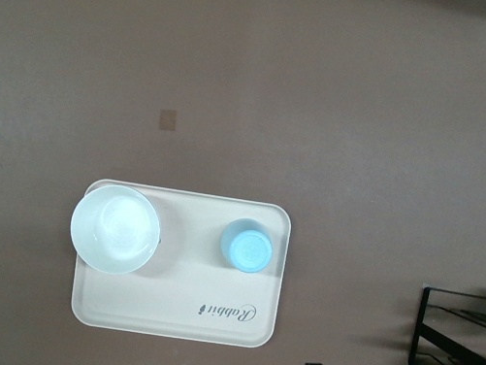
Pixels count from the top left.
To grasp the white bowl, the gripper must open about 12 cm.
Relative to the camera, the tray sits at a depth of 57 cm.
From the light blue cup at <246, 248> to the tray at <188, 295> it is 14 cm.
